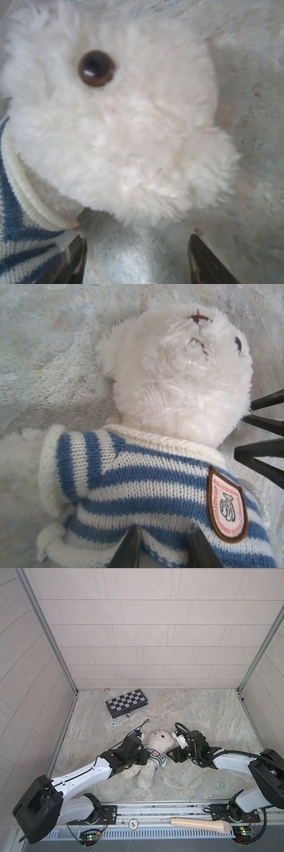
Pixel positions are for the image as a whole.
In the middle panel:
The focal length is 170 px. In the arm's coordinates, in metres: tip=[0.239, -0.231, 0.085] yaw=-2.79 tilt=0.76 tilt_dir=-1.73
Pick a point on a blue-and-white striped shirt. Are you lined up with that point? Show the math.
Blue-and-white striped shirt: at (139, 483)
Where the gripper would land if lowered straight down: (161, 533)
Offset right in the image ≈ -0.013 m
Offset up in the image ≈ 0.025 m
Image right, in the arm's axes = (cos(yaw), sin(yaw)) = (cos(-2.79), sin(-2.79)) = (-0.939, -0.344)
Image up, in the arm's axes = (-sin(yaw), cos(yaw)) = (0.344, -0.939)
Move = offset right · image right + offset up · image up = -0.013 · (-0.939, -0.344) + 0.025 · (0.344, -0.939) = (0.021, -0.019) m
Goal = tip + move = (0.239, -0.231) + (0.021, -0.019) = (0.260, -0.250) m
Length of the move = √(0.021² + (-0.019)²) = 0.028 m
Lined up (within 0.02 m)? 0.028 ≥ 0.02, so no
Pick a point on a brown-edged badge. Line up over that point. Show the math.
Brown-edged badge: at (226, 504)
Where the gripper would land if lowered straight down: (161, 533)
Offset right in the image ≈ 0.038 m
Offset up in the image ≈ 0.013 m
Image right, in the arm's axes = (cos(yaw), sin(yaw)) = (cos(-2.79), sin(-2.79)) = (-0.939, -0.344)
Image up, in the arm's axes = (-sin(yaw), cos(yaw)) = (0.344, -0.939)
Move = offset right · image right + offset up · image up = 0.038 · (-0.939, -0.344) + 0.013 · (0.344, -0.939) = (-0.031, -0.025) m
Goal = tip + move = (0.239, -0.231) + (-0.031, -0.025) = (0.208, -0.256) m
Length of the move = √((-0.031)² + (-0.025)²) = 0.040 m
Lined up already (within 0.02 m)? 0.040 ≥ 0.02, so no
